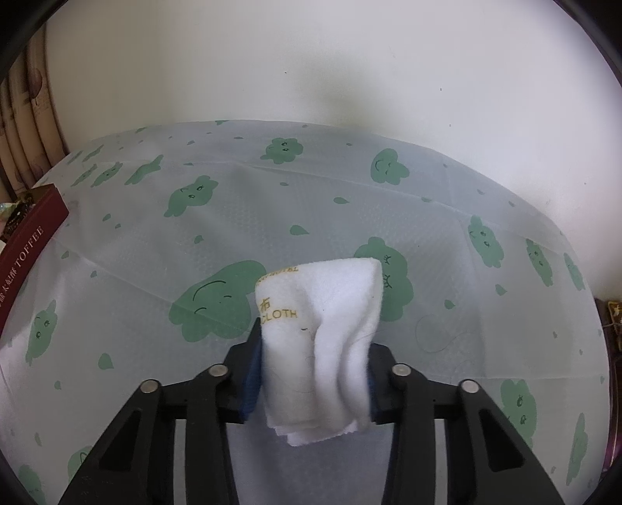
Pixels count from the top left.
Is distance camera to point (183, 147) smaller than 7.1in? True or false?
false

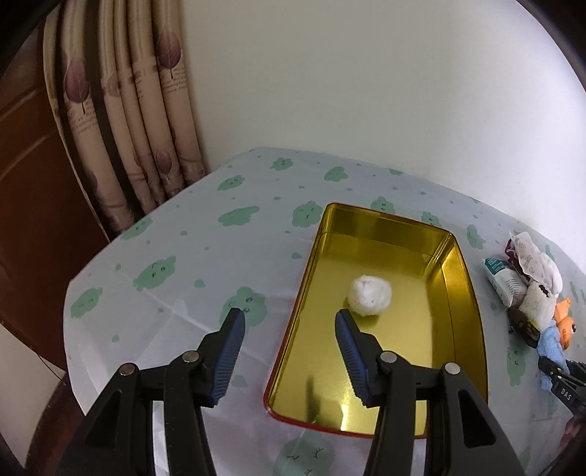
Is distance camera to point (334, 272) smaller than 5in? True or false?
false

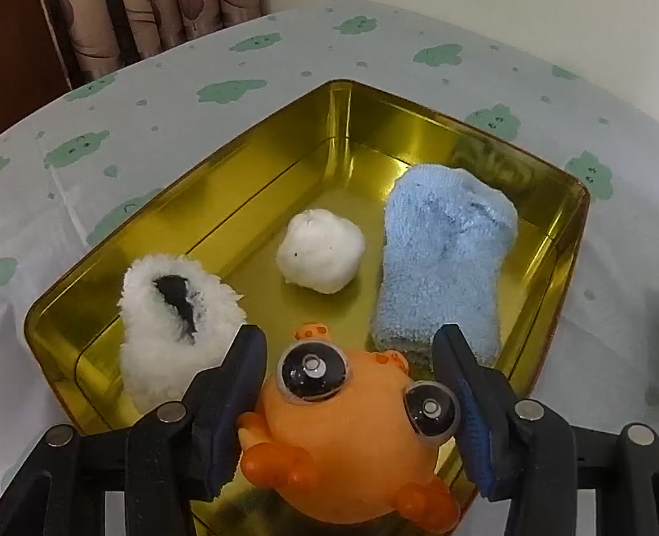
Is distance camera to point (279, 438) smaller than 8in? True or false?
true

